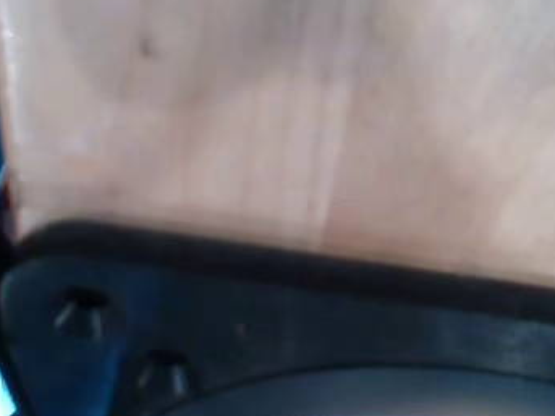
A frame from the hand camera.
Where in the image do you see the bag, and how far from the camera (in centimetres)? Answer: This photo doesn't show any bag.
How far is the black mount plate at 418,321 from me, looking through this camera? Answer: Looks like 13.2 cm.
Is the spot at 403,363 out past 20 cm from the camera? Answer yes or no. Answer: no
